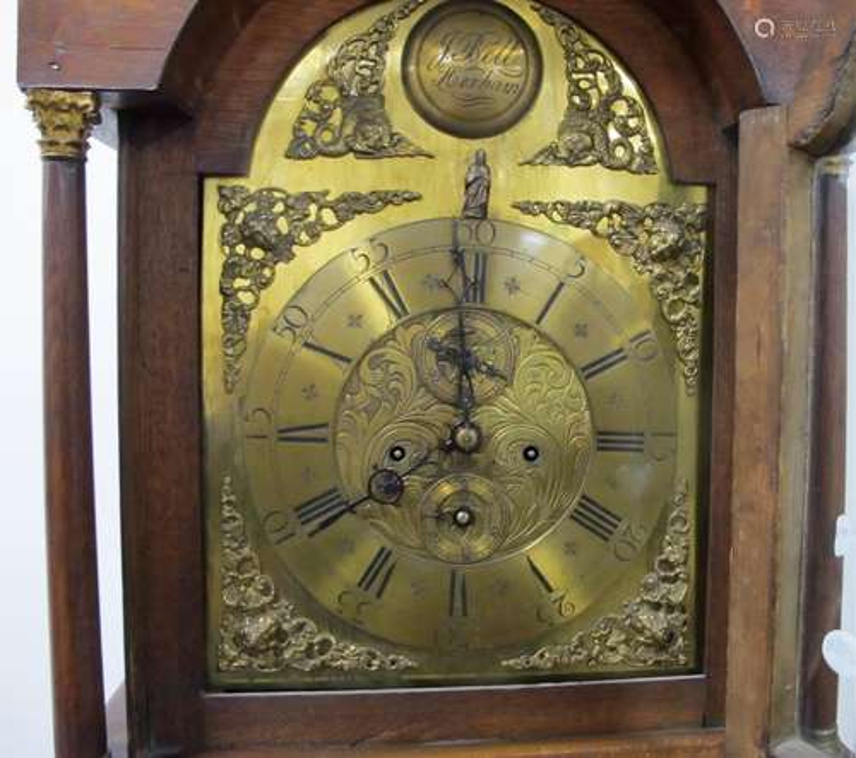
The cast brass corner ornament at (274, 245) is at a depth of 0.938 m.
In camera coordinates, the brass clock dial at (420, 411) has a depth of 0.948 m.
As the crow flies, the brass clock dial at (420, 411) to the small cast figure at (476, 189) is 0.142 m.
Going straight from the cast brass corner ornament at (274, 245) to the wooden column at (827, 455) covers 0.353 m.
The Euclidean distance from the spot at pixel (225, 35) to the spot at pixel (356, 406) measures 0.239 m.
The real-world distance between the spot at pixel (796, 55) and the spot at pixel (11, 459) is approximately 0.600 m.
